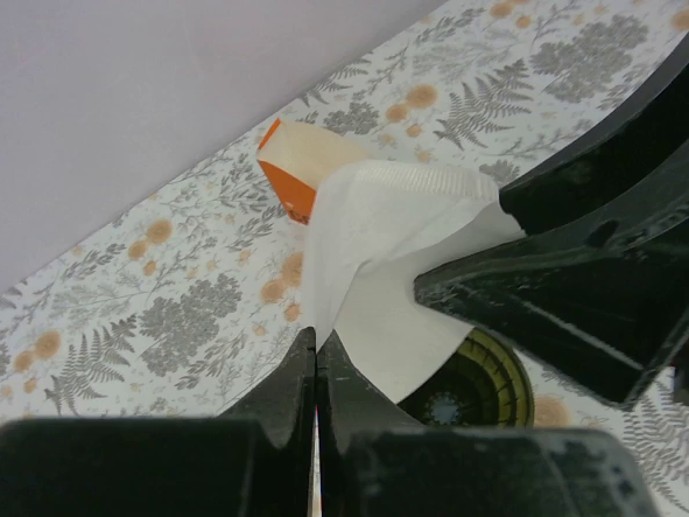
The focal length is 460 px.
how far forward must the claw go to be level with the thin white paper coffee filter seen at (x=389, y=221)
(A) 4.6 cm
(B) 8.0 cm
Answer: (A)
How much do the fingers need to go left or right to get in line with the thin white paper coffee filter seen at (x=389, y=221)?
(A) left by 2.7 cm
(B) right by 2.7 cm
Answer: (B)
